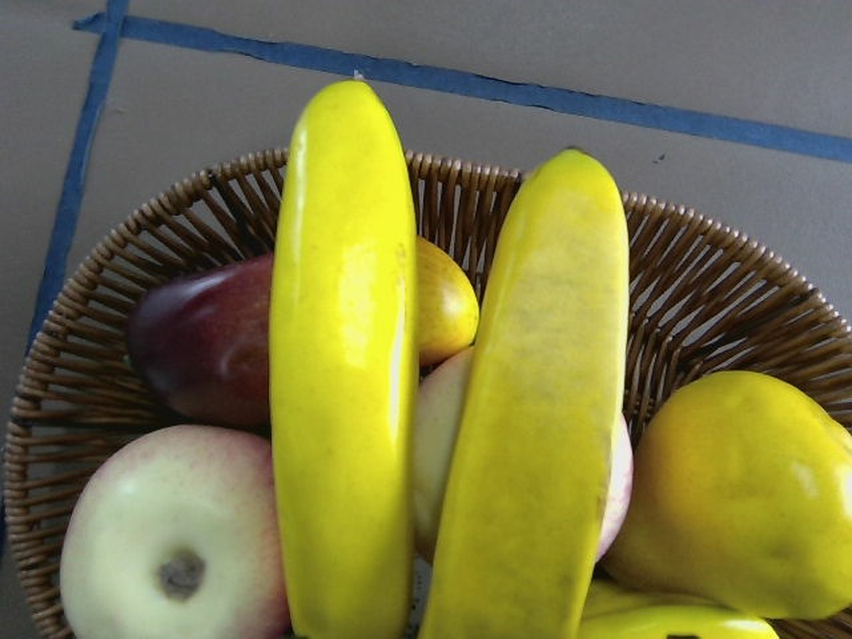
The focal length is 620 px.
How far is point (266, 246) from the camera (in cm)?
24.0
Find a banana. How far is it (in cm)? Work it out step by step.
Position in the image: (522, 515)
Edges: (469, 388), (617, 415)
Apparent size = √((617 - 469)² + (415 - 388)²) = 150 px
True size ≈ 3.7 cm
Depth = focal length · true size / apparent size = 620 · 3.7 / 150 = 15.3 cm
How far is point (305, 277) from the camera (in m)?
0.161
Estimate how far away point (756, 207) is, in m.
0.253
